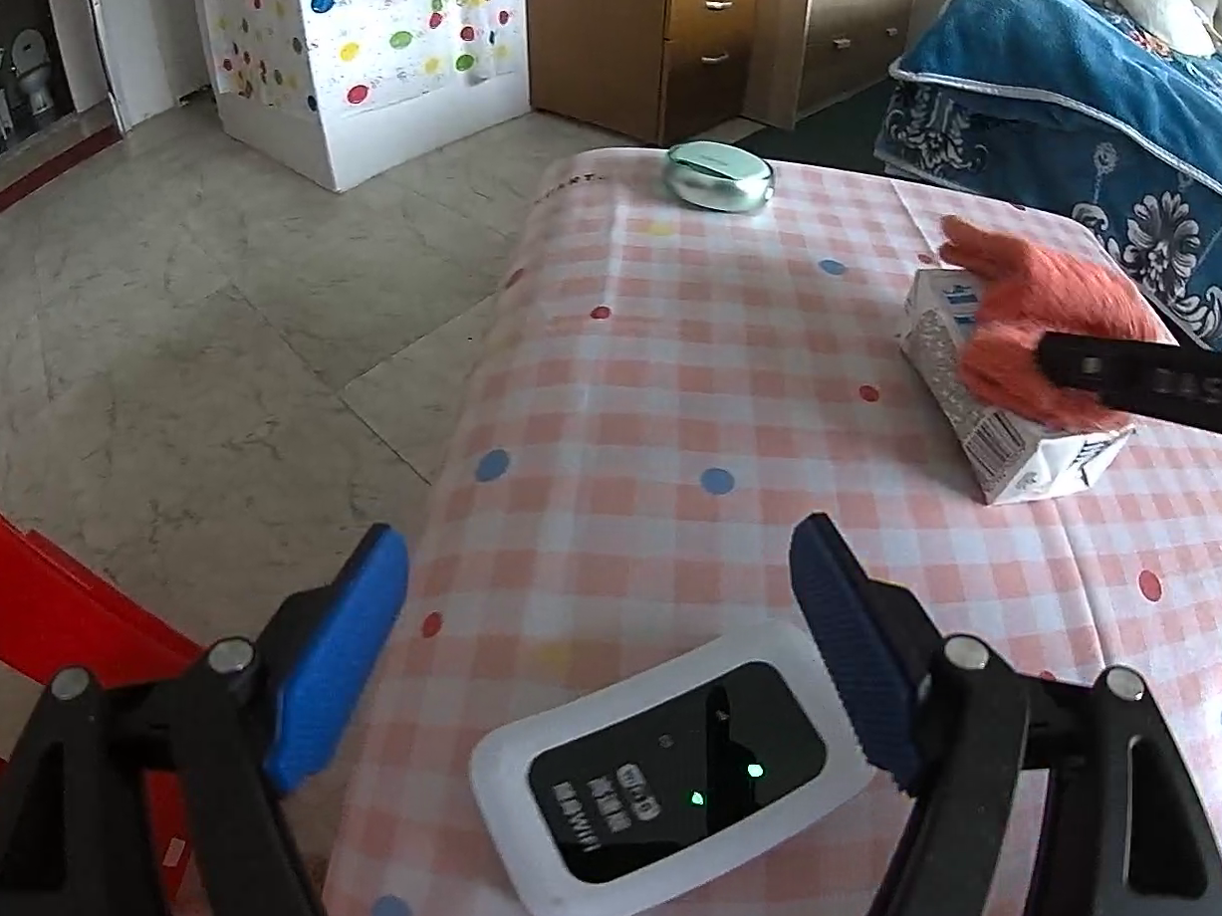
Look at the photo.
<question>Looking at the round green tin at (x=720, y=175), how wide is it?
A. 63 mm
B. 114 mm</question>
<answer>A</answer>
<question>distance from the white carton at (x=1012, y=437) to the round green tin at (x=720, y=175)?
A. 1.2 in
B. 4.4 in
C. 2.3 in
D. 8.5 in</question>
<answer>D</answer>
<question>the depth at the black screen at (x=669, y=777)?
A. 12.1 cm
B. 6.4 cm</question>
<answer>A</answer>
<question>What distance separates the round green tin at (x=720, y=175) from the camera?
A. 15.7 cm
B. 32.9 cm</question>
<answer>B</answer>
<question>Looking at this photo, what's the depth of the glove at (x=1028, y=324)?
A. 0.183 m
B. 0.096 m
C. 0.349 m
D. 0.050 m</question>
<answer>A</answer>
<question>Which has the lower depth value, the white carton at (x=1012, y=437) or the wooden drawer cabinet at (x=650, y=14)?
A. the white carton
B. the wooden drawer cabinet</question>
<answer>A</answer>
